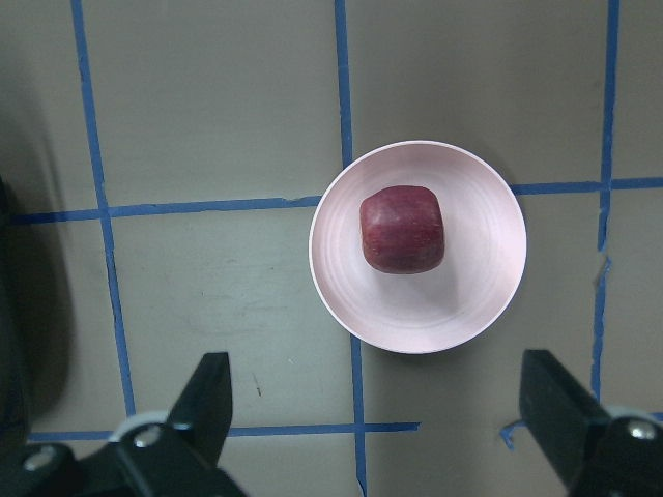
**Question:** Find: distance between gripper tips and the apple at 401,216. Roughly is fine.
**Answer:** Distance is 9 in.

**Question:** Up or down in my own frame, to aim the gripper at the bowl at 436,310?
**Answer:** Move the gripper down.

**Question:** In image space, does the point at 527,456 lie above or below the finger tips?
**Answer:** In the photo, the point at 527,456 is below the finger tips.

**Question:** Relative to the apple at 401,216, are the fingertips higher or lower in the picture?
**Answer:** In the picture, the fingertips appear lower than the apple at 401,216.

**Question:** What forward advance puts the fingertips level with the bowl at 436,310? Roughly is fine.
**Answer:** Still 12 in.

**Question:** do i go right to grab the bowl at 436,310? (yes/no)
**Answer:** Yes.

